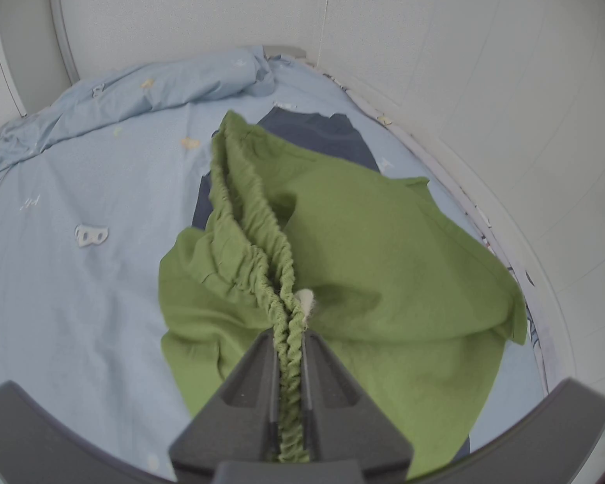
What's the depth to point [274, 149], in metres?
About 0.207 m.
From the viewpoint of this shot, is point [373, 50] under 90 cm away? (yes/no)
Yes.
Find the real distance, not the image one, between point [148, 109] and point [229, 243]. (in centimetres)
About 47.9 cm.
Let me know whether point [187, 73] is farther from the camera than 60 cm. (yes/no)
No.
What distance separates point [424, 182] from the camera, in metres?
About 0.261 m.
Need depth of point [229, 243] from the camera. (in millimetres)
About 106 mm.
